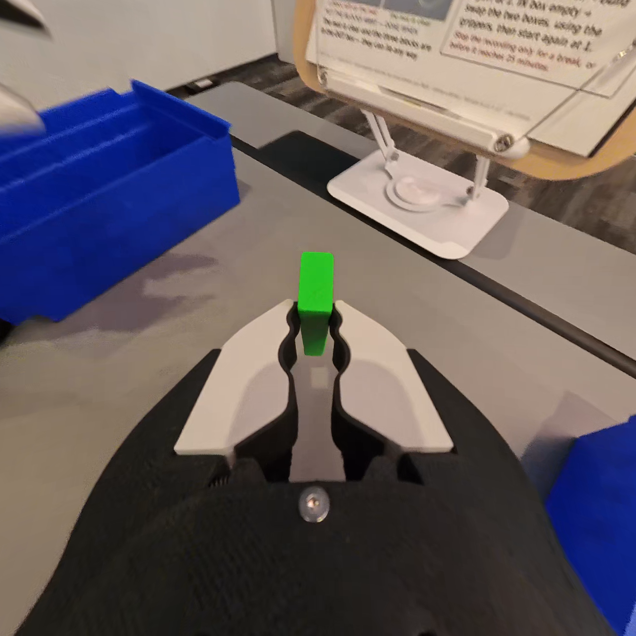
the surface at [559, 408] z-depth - 238 mm
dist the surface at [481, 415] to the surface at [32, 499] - 320 mm
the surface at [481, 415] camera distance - 72 mm
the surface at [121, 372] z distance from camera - 261 mm
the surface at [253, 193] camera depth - 404 mm
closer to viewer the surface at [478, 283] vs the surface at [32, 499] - The surface at [32, 499]
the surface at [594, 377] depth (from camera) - 252 mm
